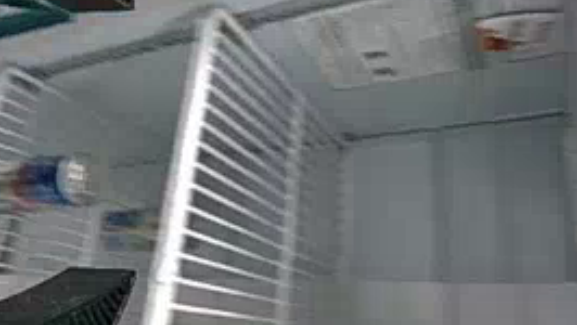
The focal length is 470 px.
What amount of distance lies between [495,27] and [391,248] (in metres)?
0.313

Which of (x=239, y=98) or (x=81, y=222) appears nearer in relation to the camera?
(x=239, y=98)

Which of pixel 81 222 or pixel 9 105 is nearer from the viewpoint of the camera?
pixel 9 105

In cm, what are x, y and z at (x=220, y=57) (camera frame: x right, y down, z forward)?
(-5.8, -9.0, 39.9)

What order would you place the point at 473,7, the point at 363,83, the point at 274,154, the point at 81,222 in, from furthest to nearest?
the point at 81,222, the point at 363,83, the point at 274,154, the point at 473,7

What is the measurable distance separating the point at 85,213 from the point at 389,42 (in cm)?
43.8

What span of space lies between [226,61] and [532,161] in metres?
0.393

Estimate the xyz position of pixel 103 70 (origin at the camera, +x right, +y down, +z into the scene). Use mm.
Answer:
(-209, -104, 531)

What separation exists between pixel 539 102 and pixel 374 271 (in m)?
0.283

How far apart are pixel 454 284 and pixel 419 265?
0.164 ft

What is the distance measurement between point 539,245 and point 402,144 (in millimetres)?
206

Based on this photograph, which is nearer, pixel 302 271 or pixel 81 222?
pixel 302 271

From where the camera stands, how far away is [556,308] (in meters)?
0.494

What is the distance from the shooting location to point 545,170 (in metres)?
0.551

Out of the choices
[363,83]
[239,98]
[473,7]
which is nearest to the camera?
[473,7]

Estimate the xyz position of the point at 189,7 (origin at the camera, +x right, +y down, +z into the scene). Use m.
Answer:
(-0.087, -0.137, 0.411)

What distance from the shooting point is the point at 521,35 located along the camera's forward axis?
1.318ft

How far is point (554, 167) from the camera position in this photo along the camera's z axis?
1.794 feet

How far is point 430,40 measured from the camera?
0.427 m

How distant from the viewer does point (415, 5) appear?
38.3 cm

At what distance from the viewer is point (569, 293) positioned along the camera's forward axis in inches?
19.40

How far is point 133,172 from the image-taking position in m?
0.754

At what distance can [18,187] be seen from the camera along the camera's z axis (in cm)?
45.0
